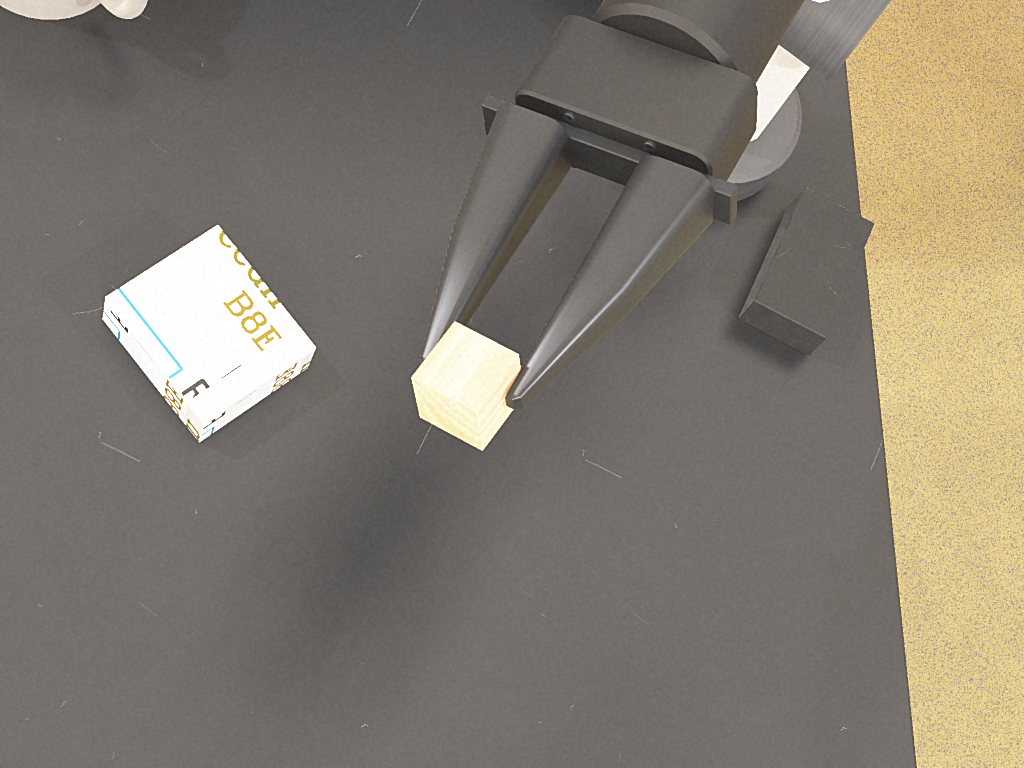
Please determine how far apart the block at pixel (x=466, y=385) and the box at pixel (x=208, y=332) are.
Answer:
34 cm
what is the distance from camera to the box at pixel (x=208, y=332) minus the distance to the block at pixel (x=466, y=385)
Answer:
31 cm
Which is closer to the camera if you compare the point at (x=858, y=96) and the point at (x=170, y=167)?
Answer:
the point at (x=170, y=167)
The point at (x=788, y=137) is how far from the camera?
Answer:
117 cm
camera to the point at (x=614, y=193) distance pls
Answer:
118 cm
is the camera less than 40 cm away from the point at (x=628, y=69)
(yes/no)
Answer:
no
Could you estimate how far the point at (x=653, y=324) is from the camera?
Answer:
115 cm
